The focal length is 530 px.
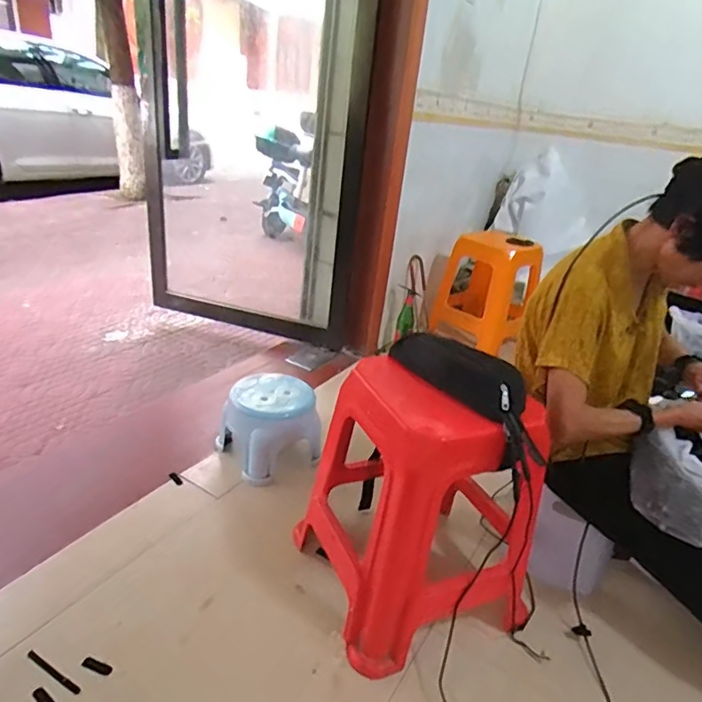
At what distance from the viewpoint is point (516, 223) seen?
2533 mm

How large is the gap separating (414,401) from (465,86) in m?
1.650

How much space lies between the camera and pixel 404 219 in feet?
7.785

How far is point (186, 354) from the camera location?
1921 millimetres

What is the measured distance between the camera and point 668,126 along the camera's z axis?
2.305 m

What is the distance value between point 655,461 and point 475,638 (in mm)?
470

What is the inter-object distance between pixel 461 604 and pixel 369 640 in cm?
17.7

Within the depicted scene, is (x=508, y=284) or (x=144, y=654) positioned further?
(x=508, y=284)

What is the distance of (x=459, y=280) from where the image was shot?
8.398 feet

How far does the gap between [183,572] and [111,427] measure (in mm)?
555

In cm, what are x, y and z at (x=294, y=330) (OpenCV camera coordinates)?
(-23.4, -8.2, 217.0)

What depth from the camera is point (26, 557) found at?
3.451 ft

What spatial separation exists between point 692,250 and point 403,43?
117.3 centimetres

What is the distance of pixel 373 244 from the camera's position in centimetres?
189.9

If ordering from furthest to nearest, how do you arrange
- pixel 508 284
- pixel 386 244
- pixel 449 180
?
pixel 449 180, pixel 508 284, pixel 386 244

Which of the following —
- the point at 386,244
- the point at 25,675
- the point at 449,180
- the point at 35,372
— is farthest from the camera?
the point at 449,180

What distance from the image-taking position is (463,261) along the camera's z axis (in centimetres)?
254.0

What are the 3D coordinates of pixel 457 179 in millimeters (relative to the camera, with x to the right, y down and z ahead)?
(485, -779, 2445)

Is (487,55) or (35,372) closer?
(35,372)

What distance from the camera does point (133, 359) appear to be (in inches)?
71.89

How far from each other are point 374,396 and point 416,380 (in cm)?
9.8

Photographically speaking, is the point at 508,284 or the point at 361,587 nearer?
the point at 361,587

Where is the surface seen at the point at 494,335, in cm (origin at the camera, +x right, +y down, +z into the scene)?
(57.9, -5.9, 214.5)
